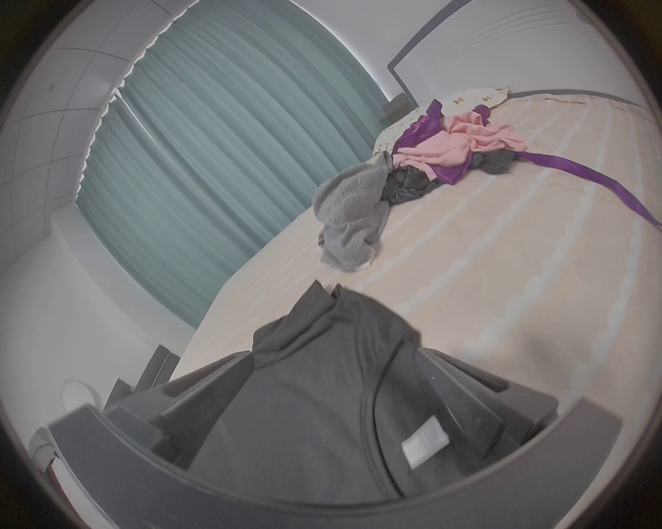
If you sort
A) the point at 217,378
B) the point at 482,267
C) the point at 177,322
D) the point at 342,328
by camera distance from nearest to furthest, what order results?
the point at 217,378 < the point at 482,267 < the point at 342,328 < the point at 177,322

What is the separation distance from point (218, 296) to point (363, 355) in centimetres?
128.7

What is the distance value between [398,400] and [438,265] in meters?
0.15

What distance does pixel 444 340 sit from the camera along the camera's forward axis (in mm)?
130

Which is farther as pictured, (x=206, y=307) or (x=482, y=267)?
(x=206, y=307)

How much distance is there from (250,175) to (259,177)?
7.7cm

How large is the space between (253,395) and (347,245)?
0.26 m

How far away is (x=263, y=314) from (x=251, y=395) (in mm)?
203

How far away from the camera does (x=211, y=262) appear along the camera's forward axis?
161.6 centimetres

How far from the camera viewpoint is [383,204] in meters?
0.36

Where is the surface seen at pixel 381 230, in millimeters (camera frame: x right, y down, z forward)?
(95, -63, 324)

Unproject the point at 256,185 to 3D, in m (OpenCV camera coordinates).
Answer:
(-0.607, -0.648, 1.332)

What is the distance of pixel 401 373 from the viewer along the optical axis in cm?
12.9

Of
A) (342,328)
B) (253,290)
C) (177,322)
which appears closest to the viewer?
(342,328)

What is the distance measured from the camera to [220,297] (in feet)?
3.46

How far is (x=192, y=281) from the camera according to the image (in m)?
1.70

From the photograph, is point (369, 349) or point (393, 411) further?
point (369, 349)

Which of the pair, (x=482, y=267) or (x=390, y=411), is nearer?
(x=390, y=411)

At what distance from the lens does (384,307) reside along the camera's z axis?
0.19m

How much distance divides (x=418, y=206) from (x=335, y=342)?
0.895 feet

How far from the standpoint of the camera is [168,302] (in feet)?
5.86

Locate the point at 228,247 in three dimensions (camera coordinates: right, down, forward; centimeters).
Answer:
(-97.7, -16.2, 155.8)

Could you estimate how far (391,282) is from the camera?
0.722 feet
